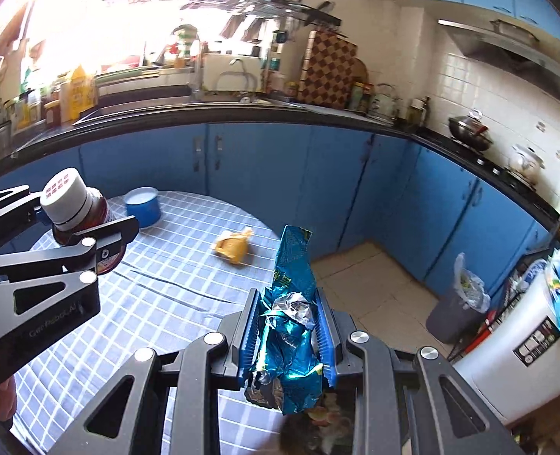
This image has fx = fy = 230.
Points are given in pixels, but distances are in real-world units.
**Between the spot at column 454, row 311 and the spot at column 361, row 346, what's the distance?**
About 113.7 cm.

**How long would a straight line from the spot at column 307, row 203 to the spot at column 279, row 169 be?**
About 23.8 cm.

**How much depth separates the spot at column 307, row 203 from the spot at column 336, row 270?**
About 27.3 cm.

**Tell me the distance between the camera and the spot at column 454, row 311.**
About 81.6 cm.

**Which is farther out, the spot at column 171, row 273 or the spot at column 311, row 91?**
The spot at column 311, row 91.

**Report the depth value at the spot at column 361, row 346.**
About 6.8 cm.

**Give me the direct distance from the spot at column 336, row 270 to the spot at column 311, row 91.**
About 99.9 cm.

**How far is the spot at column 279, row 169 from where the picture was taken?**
About 81.3 cm.

